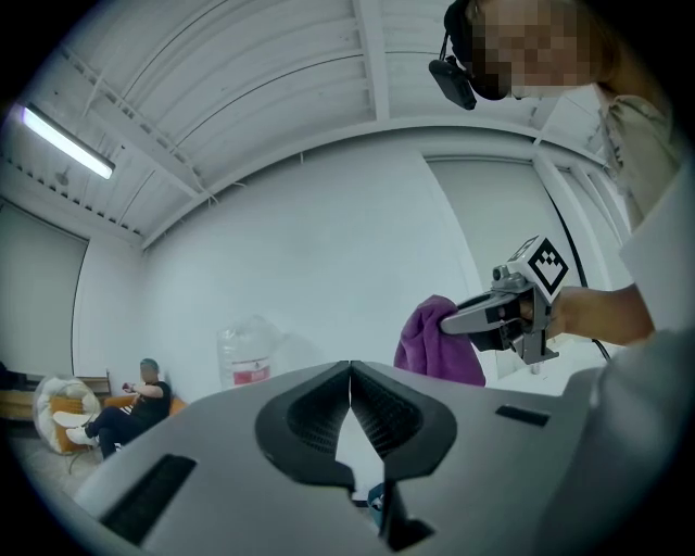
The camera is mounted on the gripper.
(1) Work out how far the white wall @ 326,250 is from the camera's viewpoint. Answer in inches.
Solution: ~40 inches
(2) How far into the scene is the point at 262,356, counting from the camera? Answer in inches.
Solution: ~27 inches
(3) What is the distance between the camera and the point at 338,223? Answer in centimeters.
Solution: ~104 centimeters
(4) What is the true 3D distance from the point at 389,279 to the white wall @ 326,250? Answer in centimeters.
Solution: ~42 centimeters
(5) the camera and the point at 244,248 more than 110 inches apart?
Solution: no
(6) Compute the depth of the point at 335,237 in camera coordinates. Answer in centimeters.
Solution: ~102 centimeters
